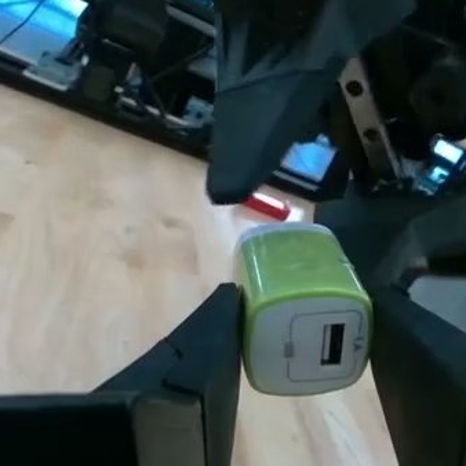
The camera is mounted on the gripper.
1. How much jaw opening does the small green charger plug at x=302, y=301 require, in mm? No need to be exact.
26 mm
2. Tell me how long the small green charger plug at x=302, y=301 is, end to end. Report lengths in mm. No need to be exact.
41 mm
